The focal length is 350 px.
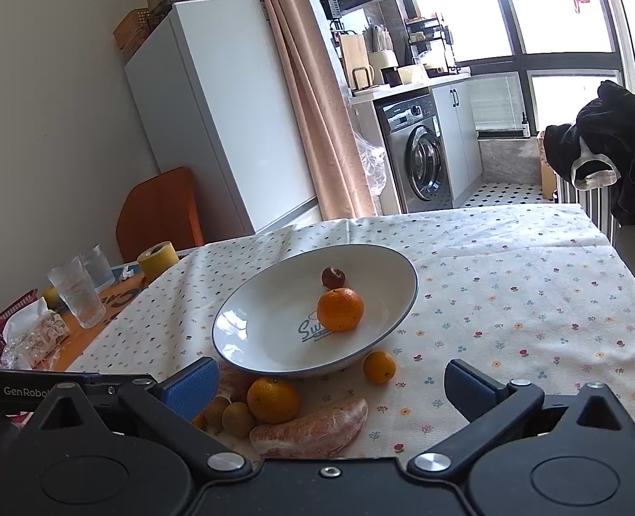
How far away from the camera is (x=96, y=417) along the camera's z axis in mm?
63

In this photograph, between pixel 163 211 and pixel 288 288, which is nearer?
pixel 288 288

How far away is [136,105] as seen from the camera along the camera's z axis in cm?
127.6

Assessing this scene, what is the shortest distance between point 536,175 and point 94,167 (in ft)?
9.24

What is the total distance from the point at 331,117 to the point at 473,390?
132.6 cm

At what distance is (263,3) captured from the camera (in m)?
1.07

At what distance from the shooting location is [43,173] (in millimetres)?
1042

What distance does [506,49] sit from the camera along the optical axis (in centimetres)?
201.7

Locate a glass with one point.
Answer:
(77,290)

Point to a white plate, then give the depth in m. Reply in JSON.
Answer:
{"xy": [245, 318], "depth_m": 0.368}

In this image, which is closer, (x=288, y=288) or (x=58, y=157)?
(x=288, y=288)

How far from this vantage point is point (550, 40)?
1.72m

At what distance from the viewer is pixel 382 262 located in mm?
370

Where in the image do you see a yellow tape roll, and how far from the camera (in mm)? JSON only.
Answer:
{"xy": [158, 258], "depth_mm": 629}

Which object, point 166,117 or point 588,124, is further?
point 166,117

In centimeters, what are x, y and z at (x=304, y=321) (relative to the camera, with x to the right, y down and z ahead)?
(-1.4, 6.5, 35.9)

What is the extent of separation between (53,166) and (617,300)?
1619 millimetres

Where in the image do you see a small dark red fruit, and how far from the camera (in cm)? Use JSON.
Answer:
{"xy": [333, 277], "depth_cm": 39.4}

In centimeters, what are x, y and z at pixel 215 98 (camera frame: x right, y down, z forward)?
(-32.4, -50.8, 100.5)

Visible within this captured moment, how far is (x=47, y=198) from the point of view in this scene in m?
1.07

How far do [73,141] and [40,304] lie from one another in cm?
91.6
